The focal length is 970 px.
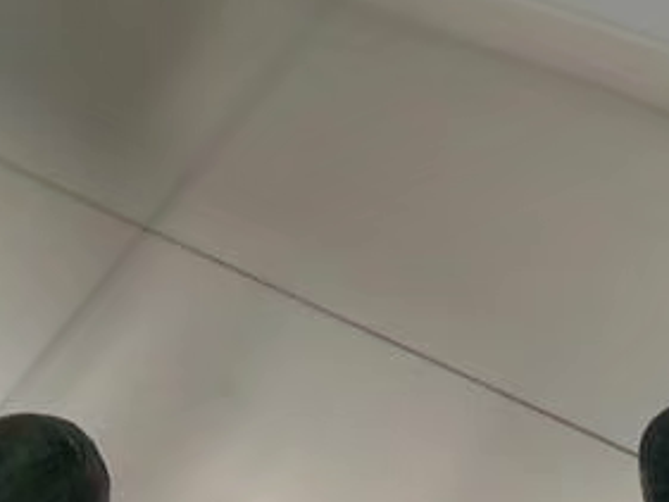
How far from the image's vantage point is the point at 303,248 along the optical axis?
0.89 m

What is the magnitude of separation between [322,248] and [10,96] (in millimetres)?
387

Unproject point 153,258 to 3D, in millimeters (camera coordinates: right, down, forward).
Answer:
(-167, 8, 885)

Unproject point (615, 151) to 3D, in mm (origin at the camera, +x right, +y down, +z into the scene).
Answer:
(270, -94, 954)

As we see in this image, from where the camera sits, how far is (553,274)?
868mm

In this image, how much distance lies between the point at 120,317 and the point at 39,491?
2.582ft

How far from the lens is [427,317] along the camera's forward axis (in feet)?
2.79

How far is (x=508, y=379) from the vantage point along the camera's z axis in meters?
0.82

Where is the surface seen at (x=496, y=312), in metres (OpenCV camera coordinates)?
(0.141, 0.056, 0.850)

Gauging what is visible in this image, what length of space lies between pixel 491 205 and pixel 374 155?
0.412 feet

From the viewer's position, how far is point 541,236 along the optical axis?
0.89 m

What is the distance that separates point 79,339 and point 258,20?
437 millimetres

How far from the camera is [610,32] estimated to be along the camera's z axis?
0.96 meters

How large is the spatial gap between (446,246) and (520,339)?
0.11 meters

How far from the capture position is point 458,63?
3.402 feet

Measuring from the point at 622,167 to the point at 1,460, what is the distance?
3.010ft

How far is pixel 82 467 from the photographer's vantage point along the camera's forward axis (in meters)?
0.10

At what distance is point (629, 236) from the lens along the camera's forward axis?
88.8 centimetres
